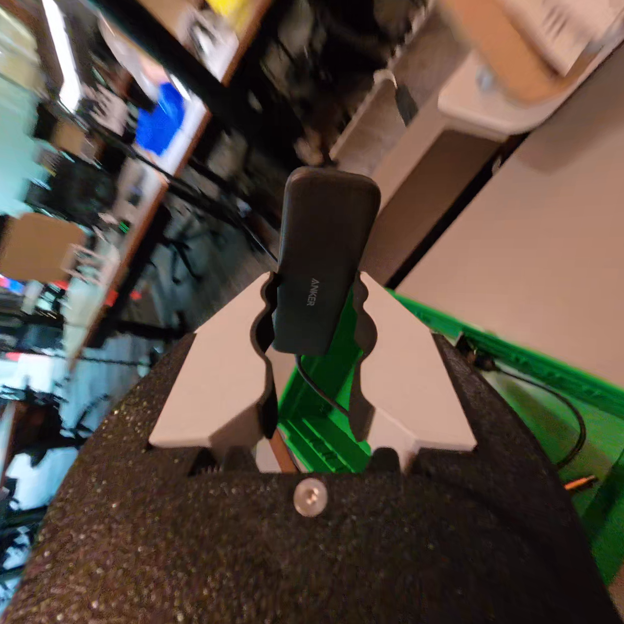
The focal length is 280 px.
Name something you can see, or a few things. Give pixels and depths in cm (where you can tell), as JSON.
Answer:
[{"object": "orange-tipped cable", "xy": [579, 483]}, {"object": "green bin", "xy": [543, 369]}, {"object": "dark grey USB hub", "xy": [322, 257], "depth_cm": 13.2}]

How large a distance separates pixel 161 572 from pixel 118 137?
2429 mm

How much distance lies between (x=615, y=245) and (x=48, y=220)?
1.730 metres

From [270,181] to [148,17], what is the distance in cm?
171.6

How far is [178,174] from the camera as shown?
1.223 m

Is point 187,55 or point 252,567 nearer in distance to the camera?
point 252,567

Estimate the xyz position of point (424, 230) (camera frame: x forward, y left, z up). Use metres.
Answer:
(0.393, -0.160, 0.117)

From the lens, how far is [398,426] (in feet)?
0.218

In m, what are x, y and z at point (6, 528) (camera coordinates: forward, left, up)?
(2.613, 2.766, -1.950)

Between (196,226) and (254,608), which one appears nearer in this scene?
(254,608)

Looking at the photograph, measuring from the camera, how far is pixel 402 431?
66 mm

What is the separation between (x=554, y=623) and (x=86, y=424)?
438.0cm

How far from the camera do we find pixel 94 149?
9.101 feet

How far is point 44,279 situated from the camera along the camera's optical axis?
4.432ft

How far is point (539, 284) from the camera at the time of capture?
296 mm

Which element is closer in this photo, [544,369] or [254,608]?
[254,608]

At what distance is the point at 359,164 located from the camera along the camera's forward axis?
1.511 m

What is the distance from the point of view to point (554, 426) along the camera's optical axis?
26.5 centimetres
